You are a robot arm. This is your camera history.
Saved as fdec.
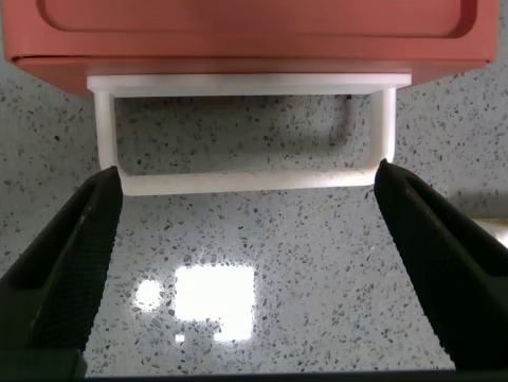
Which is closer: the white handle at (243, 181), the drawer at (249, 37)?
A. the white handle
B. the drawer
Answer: B. the drawer
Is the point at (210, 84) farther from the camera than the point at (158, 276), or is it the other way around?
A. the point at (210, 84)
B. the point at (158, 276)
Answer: B. the point at (158, 276)
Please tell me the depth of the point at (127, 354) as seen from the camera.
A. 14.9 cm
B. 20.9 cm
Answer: B. 20.9 cm
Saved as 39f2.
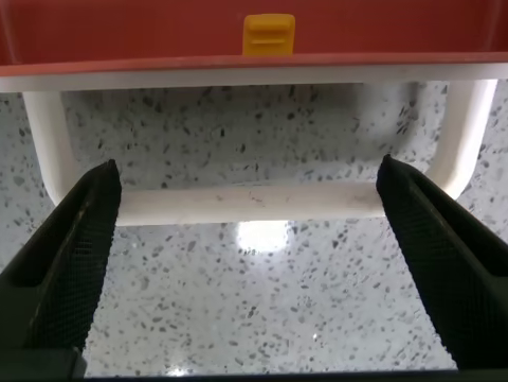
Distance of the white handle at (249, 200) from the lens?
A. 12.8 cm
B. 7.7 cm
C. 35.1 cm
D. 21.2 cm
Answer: A. 12.8 cm
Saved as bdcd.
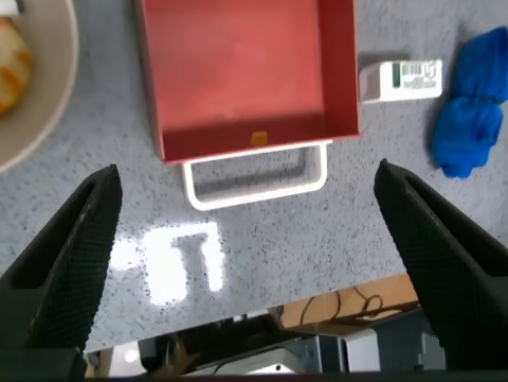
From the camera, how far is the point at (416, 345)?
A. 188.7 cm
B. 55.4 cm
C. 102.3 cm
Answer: B. 55.4 cm
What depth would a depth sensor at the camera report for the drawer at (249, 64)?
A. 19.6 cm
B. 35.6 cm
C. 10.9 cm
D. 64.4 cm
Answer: B. 35.6 cm
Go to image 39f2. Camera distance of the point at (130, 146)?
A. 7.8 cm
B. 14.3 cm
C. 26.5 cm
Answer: B. 14.3 cm
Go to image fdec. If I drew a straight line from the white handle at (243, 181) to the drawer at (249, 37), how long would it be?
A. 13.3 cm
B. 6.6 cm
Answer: B. 6.6 cm
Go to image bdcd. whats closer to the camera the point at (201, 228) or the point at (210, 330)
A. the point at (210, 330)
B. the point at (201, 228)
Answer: B. the point at (201, 228)
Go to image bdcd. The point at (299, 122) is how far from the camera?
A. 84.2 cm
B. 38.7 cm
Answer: B. 38.7 cm
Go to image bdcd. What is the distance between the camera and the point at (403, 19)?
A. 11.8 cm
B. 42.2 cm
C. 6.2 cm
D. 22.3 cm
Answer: B. 42.2 cm
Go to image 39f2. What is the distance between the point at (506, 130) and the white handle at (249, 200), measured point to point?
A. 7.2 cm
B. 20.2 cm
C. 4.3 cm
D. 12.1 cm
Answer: D. 12.1 cm
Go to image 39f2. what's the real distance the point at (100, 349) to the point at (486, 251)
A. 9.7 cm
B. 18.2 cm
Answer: B. 18.2 cm
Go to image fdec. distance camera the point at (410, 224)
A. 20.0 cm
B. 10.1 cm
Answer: B. 10.1 cm
